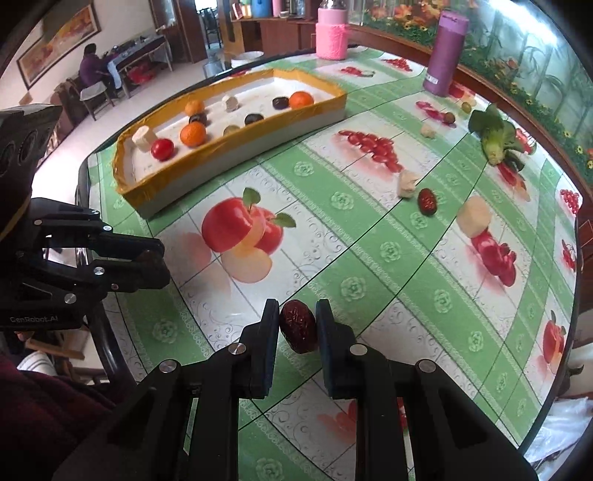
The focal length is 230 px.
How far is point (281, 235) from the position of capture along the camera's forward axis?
0.654ft

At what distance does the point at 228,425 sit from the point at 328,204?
19.8 centimetres

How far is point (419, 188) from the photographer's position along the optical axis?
8.76 inches

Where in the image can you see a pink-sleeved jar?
[331, 35]

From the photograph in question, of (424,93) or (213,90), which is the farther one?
(424,93)

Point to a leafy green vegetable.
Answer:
(495, 142)

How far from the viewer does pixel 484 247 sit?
189mm

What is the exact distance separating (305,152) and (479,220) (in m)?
0.207

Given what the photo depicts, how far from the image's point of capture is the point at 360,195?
0.219m

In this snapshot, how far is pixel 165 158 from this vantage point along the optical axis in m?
0.250

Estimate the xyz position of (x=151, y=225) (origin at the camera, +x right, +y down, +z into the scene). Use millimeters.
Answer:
(-154, -24, 211)

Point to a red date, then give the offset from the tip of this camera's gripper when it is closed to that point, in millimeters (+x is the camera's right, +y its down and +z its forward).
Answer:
(298, 330), offset (1, 5, -20)

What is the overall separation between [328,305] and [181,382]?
7.8 centimetres

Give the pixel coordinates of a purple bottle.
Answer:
[444, 53]

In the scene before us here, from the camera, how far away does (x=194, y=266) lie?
0.623 feet

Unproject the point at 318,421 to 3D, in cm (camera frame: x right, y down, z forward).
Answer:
(1.7, 12.9, 13.2)

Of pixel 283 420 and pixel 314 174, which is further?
pixel 314 174

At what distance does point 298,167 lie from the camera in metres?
0.237

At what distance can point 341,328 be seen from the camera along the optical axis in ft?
0.310

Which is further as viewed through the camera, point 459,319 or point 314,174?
point 314,174

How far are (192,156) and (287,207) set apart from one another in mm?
104
